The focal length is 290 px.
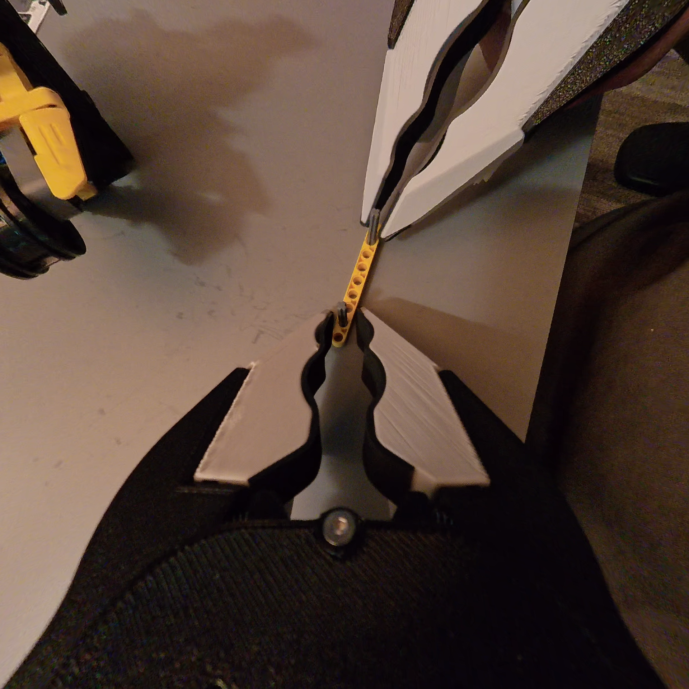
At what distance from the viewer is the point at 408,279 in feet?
0.524

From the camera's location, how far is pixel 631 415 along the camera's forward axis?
0.118 metres

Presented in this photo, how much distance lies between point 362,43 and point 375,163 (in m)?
0.143

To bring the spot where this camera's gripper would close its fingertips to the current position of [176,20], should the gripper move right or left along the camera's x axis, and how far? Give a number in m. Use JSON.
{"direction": "left", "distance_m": 0.121}

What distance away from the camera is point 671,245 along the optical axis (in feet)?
0.501

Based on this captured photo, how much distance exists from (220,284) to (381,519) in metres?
0.146

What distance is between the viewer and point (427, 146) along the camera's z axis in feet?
0.578

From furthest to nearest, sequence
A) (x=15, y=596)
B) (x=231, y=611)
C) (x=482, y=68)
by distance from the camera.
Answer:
1. (x=482, y=68)
2. (x=15, y=596)
3. (x=231, y=611)

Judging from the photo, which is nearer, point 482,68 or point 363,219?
point 363,219

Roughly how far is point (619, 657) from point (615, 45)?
14.9cm

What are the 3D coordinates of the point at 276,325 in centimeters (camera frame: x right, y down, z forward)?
(-3.7, -1.0, 15.5)

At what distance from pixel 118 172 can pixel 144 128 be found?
0.038 metres

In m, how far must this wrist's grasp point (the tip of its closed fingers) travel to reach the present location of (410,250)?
0.055

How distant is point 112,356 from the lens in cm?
15.3

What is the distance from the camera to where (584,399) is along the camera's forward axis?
0.136 meters

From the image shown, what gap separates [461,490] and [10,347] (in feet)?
0.739

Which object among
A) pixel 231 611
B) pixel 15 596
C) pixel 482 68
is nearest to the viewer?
pixel 231 611

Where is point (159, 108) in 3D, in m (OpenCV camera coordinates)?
(-0.121, -0.155, 0.190)

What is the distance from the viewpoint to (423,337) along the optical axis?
152 mm

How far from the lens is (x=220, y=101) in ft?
0.625

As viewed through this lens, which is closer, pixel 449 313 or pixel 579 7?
pixel 579 7

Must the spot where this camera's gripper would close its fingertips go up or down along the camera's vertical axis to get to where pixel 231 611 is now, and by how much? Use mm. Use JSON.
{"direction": "down", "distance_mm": 54}

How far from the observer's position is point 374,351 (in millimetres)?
103

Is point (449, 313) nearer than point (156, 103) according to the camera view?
Yes

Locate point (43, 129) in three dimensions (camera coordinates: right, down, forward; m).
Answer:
(-0.103, -0.073, 0.098)

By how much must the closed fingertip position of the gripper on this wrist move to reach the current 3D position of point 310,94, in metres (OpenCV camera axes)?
(-0.023, -0.150, 0.038)

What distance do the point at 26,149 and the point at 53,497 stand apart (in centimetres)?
14.7
